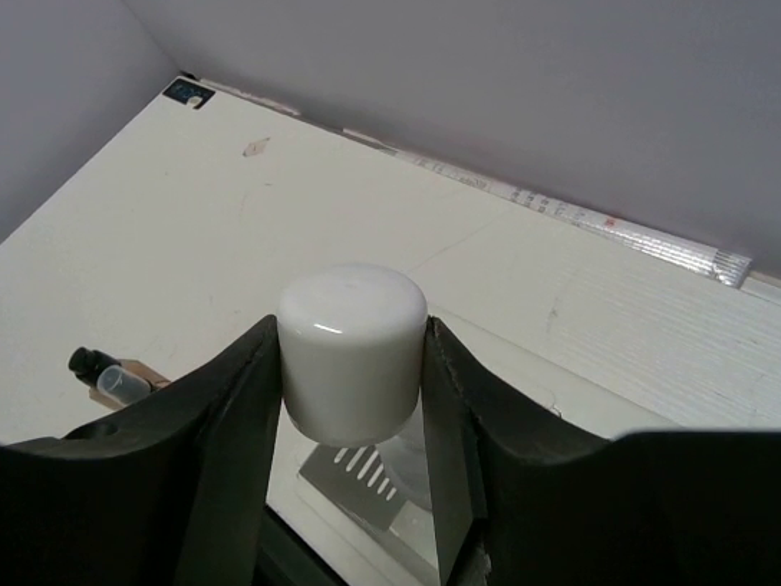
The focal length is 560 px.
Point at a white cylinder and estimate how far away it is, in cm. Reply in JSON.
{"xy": [351, 318], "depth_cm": 11.8}
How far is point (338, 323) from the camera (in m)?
0.116
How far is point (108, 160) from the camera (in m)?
0.731
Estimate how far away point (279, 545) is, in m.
0.212
